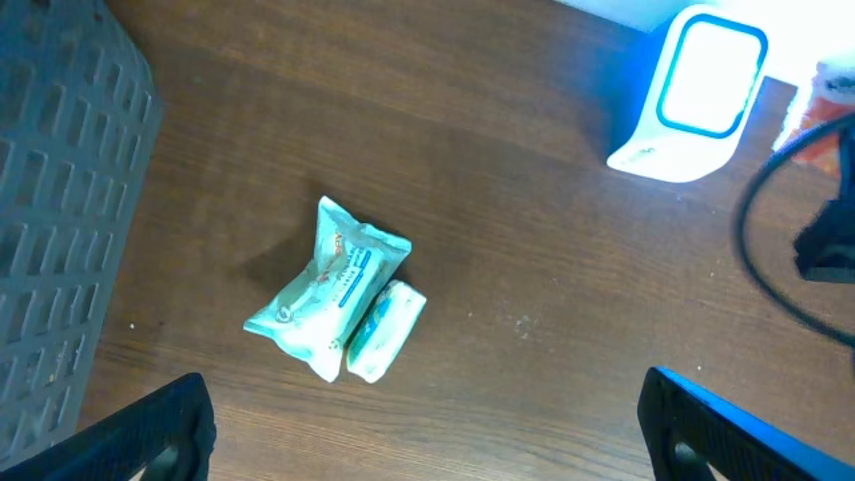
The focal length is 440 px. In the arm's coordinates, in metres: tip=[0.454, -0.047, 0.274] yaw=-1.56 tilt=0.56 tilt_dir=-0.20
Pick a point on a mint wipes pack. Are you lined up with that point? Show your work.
Mint wipes pack: pixel (313, 314)
Going straight down, the gripper lands at: (387, 315)
Error right in the picture ≈ -0.054 m
Error up in the picture ≈ 0.001 m
Picture right, in the arm's axes = (cos(yaw), sin(yaw)) = (cos(-1.56), sin(-1.56)) = (0.011, -1.000)
Picture up, in the arm's axes = (-sin(yaw), cos(yaw)) = (1.000, 0.011)
Move = error right × picture right + error up × picture up = -0.054 × (0.011, -1.000) + 0.001 × (1.000, 0.011) = (0.000, 0.054) m
Goal = tip + move = (0.454, -0.047) + (0.000, 0.054) = (0.454, 0.007) m
Distance to move = √(0.000² + 0.054²) = 0.054 m
Lined up (within 0.02 m)? 0.054 ≥ 0.02, so no
